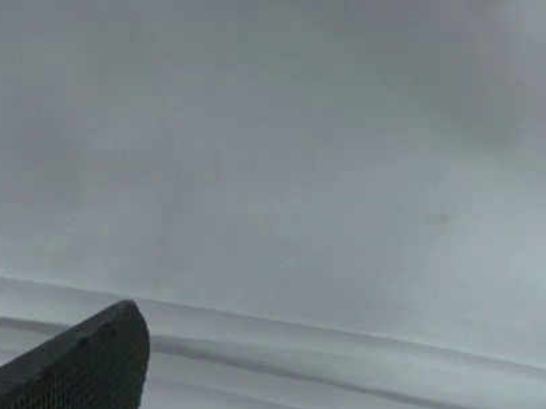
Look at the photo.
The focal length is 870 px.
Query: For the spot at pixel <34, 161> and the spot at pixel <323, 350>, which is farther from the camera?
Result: the spot at pixel <323, 350>
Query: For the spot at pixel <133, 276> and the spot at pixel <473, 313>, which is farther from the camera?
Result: the spot at pixel <473, 313>
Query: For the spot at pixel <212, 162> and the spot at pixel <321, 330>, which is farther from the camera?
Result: the spot at pixel <321, 330>
